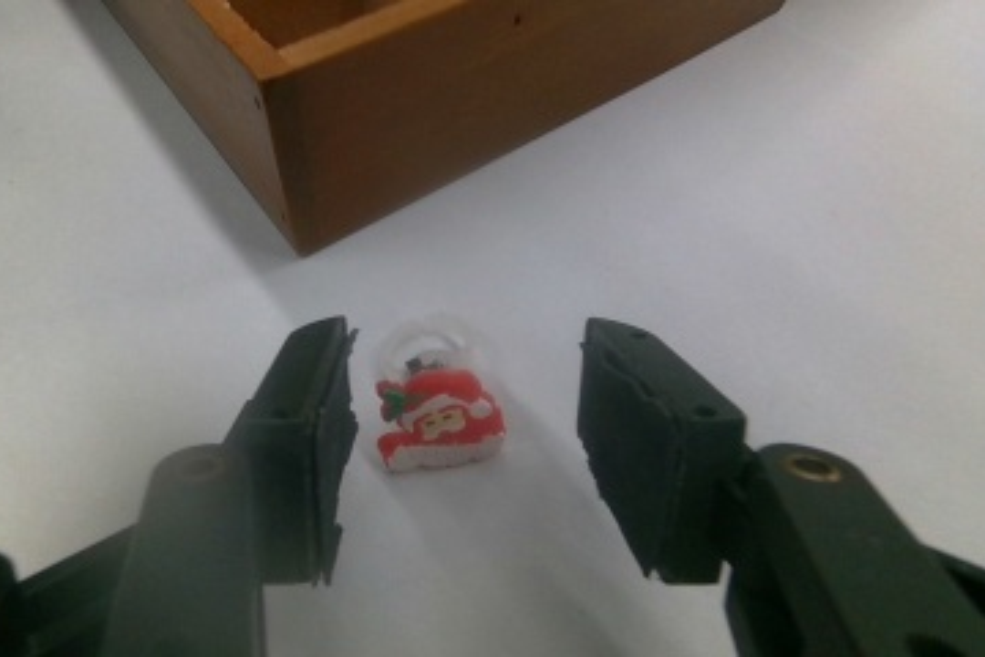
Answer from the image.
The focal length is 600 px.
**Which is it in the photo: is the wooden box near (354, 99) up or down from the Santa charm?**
up

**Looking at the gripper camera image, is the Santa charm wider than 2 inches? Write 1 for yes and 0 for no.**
0

